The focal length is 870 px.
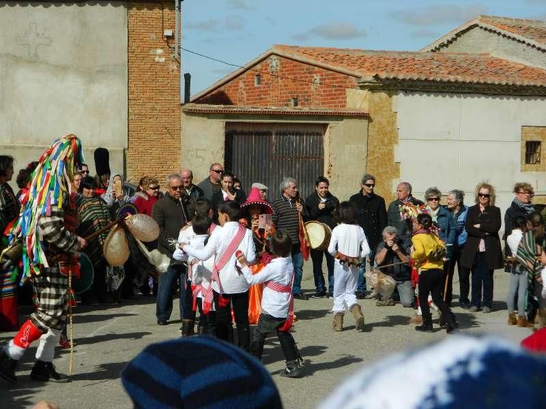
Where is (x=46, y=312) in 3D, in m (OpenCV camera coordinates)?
(-1.84, 0.88, 7.06)

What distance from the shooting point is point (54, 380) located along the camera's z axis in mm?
7422

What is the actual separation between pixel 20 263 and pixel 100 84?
11.0 metres

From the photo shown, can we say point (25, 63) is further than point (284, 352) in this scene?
Yes

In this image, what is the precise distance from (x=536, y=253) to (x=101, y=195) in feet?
19.3

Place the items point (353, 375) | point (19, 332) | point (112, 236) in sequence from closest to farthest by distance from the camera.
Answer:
point (353, 375) → point (19, 332) → point (112, 236)

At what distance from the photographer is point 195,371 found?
143 centimetres

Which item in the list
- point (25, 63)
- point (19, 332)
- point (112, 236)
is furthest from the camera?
point (25, 63)

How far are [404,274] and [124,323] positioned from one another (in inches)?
153

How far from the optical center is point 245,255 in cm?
784

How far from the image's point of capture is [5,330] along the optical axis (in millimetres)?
9641

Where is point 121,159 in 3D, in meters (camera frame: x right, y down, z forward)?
(-3.28, -0.98, 18.91)

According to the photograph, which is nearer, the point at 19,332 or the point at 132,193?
the point at 19,332

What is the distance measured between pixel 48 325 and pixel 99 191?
5.27 meters

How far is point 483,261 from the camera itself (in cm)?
1182

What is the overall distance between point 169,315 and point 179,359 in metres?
9.12

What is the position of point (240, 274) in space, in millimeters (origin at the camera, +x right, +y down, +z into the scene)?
(-290, 626, 7809)

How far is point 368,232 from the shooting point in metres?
13.0

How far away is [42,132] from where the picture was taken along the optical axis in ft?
61.4

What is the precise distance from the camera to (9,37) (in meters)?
18.5

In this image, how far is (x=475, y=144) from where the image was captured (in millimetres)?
22688

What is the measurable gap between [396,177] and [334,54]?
200 inches
